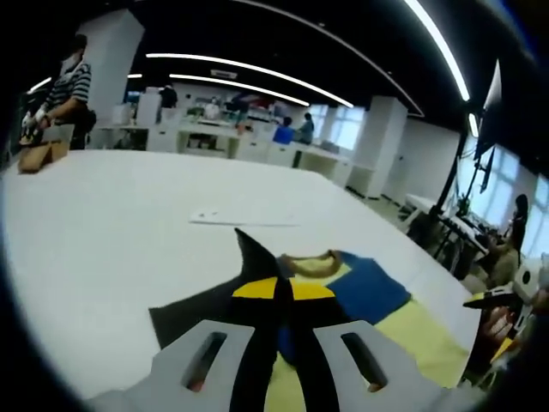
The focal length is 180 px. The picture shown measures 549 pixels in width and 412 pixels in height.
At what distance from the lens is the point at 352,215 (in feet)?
2.102

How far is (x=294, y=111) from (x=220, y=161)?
5801 mm

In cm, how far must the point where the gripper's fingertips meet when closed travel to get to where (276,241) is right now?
26.5

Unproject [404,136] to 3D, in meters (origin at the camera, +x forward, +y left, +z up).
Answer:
(3.909, -3.329, 1.778)

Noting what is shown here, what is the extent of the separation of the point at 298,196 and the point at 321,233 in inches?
9.10

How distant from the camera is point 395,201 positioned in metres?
4.170

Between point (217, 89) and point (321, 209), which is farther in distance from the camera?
point (217, 89)

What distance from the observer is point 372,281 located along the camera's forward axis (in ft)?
1.031

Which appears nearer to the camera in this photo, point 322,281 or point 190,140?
point 322,281

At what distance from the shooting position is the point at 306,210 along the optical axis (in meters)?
0.578

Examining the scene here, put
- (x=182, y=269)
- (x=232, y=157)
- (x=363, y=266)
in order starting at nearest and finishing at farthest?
(x=182, y=269), (x=363, y=266), (x=232, y=157)

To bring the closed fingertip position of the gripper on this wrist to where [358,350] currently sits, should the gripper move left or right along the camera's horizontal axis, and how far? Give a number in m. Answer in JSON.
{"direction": "right", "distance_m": 0.030}

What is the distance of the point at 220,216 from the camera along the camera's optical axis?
1.354ft

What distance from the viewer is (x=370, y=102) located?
4.104 metres

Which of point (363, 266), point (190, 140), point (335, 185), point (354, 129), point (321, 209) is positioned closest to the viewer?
point (363, 266)

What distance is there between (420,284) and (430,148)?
15.497ft

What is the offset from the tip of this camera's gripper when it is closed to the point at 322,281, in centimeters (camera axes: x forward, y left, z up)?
(17.3, -7.6, -9.1)

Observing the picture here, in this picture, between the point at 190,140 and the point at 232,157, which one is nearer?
the point at 232,157

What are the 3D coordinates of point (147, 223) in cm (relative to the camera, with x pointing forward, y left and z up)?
(30.3, 28.1, -4.4)

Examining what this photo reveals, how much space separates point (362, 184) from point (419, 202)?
96.58 inches

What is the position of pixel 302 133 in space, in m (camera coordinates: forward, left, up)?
(4.662, -0.552, 1.858)

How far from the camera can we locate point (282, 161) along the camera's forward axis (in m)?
2.435

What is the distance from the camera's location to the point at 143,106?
143.7cm

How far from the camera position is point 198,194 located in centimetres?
48.5

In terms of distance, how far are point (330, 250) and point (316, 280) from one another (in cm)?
10.9

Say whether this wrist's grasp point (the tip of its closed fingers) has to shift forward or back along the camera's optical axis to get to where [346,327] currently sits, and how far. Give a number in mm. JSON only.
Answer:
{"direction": "back", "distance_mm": 69}

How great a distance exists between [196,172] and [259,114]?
547.0 cm
